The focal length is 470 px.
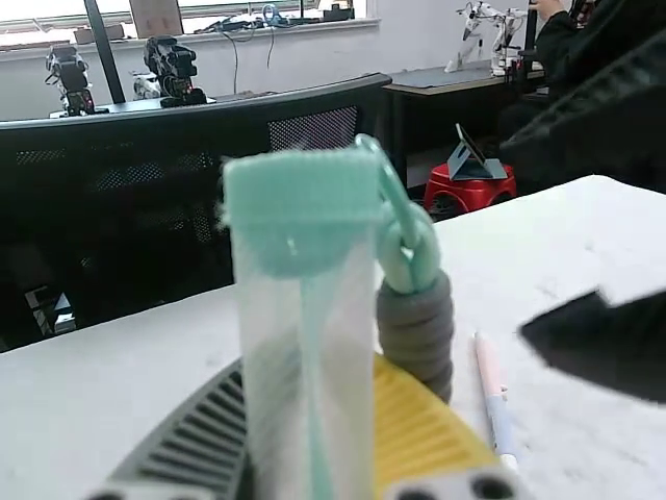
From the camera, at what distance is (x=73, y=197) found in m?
0.549

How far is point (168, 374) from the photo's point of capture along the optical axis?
367 mm

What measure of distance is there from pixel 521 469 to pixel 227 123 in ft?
1.517

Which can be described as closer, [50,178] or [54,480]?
[54,480]

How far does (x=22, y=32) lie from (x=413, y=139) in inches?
69.07

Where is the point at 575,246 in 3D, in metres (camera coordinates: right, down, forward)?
(0.251, -0.007, 0.486)

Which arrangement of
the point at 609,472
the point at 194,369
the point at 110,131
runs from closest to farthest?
the point at 609,472
the point at 194,369
the point at 110,131

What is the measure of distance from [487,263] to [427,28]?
2.771 metres

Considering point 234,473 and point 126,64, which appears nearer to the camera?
point 234,473

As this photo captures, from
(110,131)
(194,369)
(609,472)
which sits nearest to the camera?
(609,472)

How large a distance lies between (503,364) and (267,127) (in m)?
0.399

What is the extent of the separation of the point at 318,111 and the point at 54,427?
1.495 ft

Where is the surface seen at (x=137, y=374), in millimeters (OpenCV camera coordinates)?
(-152, 95, 370)

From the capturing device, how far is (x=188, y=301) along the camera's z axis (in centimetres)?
45.8

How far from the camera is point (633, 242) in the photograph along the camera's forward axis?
48.4cm

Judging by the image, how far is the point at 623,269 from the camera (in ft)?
1.451

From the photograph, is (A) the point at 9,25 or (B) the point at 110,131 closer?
(B) the point at 110,131

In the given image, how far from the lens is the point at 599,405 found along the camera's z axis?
305 millimetres

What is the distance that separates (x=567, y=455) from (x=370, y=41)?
108.59 inches

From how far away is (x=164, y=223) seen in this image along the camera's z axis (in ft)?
2.054

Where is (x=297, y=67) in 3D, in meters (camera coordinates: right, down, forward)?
(-0.191, -1.005, 2.555)

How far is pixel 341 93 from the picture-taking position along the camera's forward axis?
617mm

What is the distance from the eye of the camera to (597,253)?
1.542 feet
